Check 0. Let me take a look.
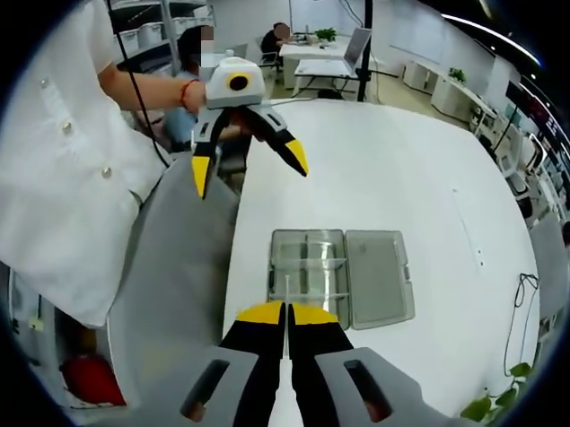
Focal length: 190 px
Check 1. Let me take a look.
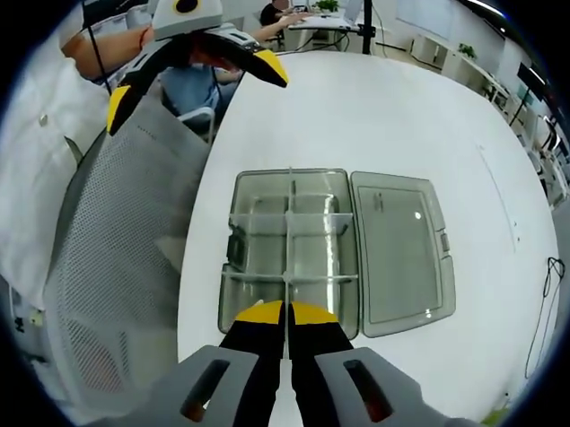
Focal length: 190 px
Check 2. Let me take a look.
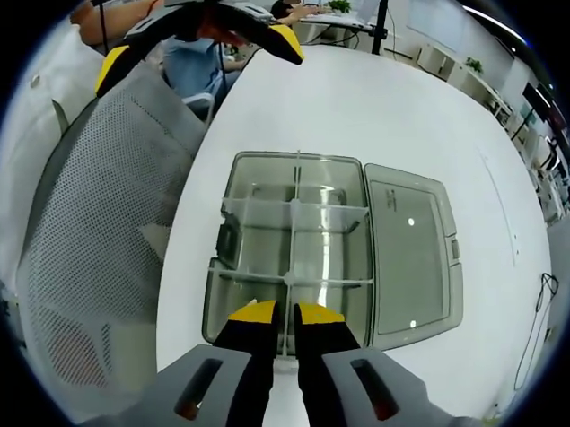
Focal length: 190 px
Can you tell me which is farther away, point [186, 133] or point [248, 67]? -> Point [248, 67].
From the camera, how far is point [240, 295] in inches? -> 6.1 inches.
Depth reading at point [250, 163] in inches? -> 6.7 inches.
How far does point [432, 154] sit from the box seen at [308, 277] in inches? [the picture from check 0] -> 22.8 inches.
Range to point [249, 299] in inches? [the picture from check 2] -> 6.1 inches.
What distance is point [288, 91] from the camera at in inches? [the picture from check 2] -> 11.6 inches.
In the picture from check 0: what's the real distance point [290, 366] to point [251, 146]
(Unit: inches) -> 20.4 inches.
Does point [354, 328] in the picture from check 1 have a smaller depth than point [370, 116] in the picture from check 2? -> Yes.
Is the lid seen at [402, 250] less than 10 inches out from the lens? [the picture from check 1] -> Yes.
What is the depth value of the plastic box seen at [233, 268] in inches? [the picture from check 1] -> 6.5 inches.
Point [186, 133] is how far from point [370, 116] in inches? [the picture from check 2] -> 11.3 inches.
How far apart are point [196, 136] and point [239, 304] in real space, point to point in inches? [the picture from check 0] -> 10.3 inches.
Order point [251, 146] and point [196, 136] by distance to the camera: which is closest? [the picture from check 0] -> Point [196, 136].
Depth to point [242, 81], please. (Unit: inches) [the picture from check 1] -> 16.0 inches.
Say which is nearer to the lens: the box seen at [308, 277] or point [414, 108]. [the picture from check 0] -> The box seen at [308, 277].
